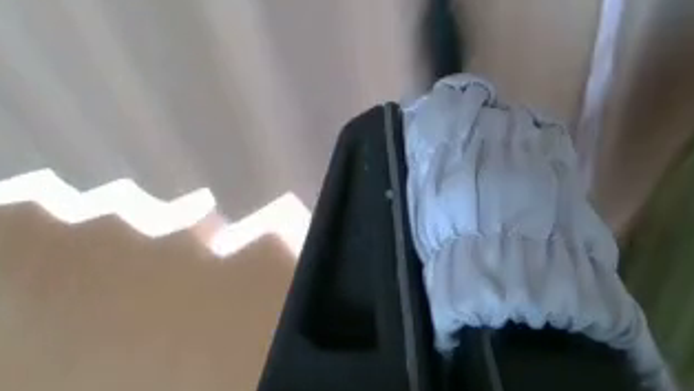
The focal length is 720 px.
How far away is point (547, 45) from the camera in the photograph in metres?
0.755

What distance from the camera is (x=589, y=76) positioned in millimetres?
776

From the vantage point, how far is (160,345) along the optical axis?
121.7 cm

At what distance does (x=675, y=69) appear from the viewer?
745 mm

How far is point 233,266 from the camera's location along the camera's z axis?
49.94 inches

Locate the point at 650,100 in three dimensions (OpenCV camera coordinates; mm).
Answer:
(339, -107, 788)

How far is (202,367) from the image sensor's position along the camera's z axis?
3.885ft

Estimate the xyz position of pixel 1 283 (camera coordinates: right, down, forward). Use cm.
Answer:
(-63.5, 16.1, 134.0)

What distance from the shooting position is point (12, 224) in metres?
1.406

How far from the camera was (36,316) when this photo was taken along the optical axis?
50.83 inches

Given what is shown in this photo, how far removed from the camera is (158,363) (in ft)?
3.944
